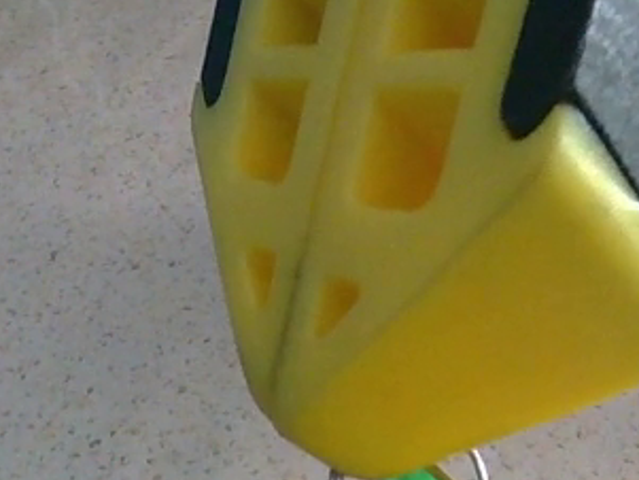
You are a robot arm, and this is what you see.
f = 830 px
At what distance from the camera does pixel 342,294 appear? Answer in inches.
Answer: ~2.8 inches
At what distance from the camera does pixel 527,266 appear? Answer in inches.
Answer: ~2.4 inches
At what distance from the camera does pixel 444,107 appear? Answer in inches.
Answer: ~2.6 inches
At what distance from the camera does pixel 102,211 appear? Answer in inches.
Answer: ~17.2 inches
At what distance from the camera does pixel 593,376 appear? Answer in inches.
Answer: ~2.8 inches
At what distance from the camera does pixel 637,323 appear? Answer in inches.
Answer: ~2.6 inches
